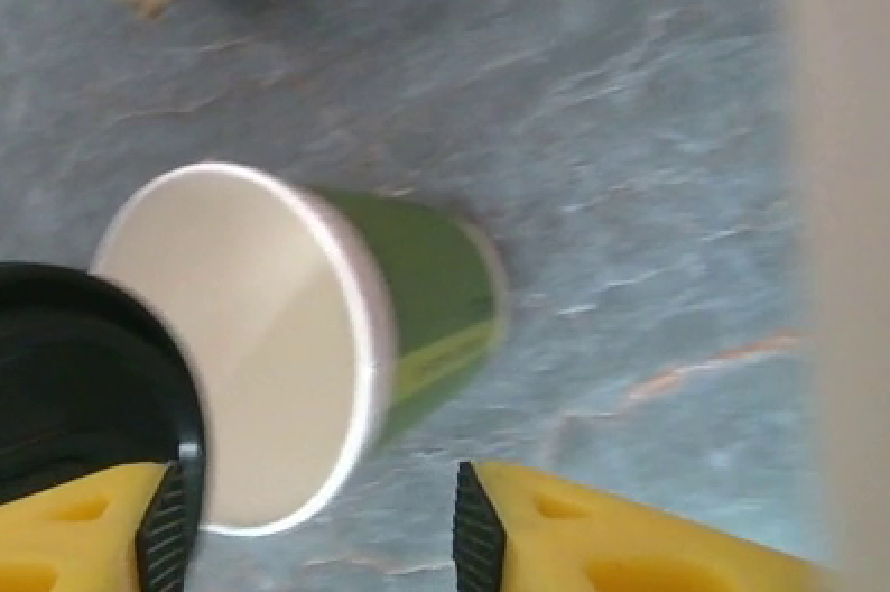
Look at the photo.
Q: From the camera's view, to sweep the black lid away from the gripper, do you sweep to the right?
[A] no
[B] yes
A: [A]
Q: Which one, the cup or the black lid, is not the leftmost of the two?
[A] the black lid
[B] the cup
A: [B]
